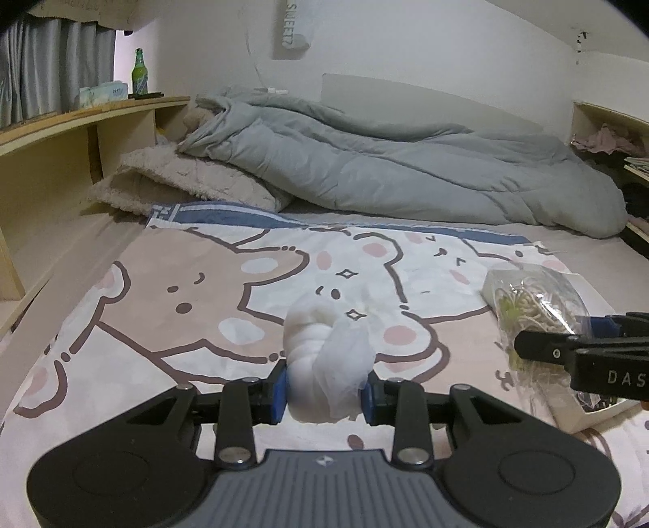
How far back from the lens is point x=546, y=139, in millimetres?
Looks like 980 mm.

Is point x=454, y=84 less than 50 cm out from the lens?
No

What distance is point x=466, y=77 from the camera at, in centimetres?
Approximately 99.0 cm.

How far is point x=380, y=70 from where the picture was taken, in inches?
It's 38.9 in away.

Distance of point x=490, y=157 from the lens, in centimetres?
About 87.1 cm.

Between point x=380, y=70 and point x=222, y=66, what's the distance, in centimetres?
Just about 65.7 cm.

